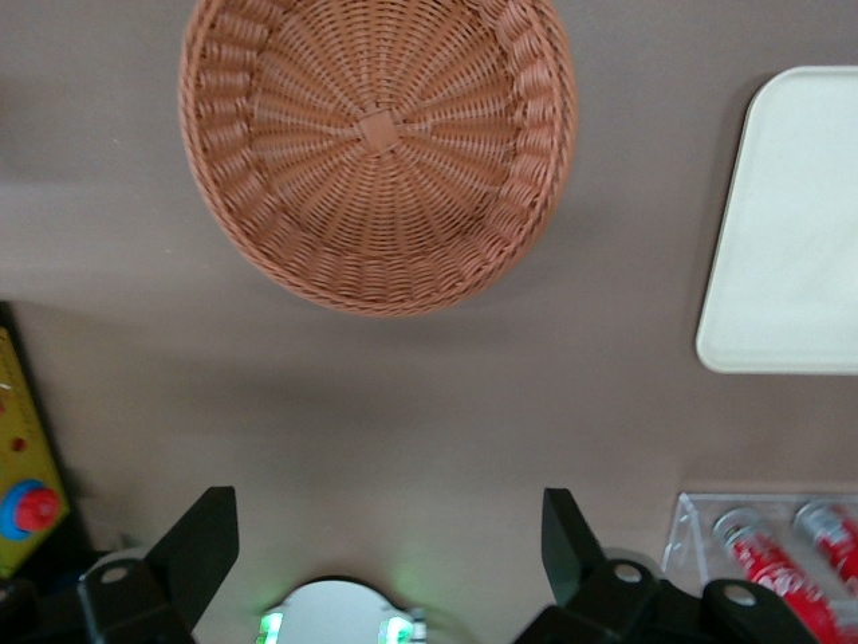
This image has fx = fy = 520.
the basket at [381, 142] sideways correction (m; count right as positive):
-0.029
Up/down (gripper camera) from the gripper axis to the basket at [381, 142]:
up
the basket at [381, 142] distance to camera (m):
0.429
